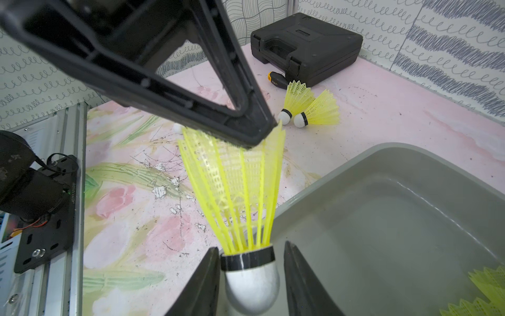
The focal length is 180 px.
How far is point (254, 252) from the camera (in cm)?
7.8
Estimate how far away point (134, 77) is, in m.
0.060
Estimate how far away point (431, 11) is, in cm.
35.3
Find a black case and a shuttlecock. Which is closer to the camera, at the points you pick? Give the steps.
Black case: pixel (307, 46), depth ≈ 41.3 cm
Shuttlecock: pixel (321, 113), depth ≈ 33.0 cm
Compare the depths: 33.0 < 41.3
Answer: shuttlecock
